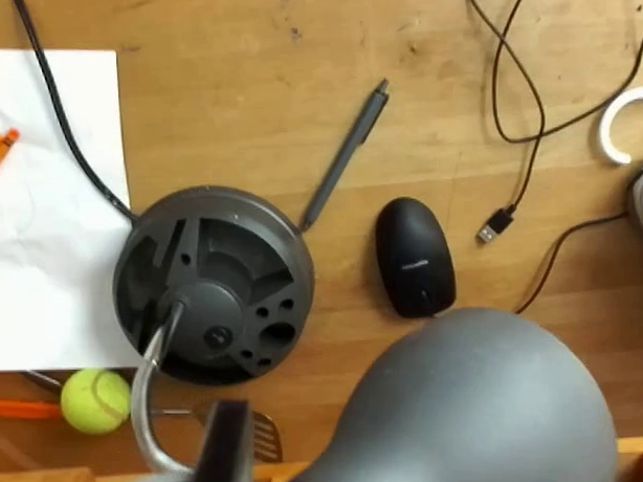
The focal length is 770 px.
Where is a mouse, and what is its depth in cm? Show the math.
Pixel: (416, 258)
Edge pixels: (378, 267), (449, 247)
Span in pixels = sqrt((449 - 378)^2 + (267 - 247)^2) = 74 px
True span: about 6.1 cm
Distance from the camera = focal length * true span / span in pixels = 770 * 6.1 / 74 = 63.5 cm
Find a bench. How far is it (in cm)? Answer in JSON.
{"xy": [252, 40], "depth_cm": 59.1}
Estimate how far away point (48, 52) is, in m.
0.598
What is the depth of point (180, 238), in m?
0.602
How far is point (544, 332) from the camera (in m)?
0.348
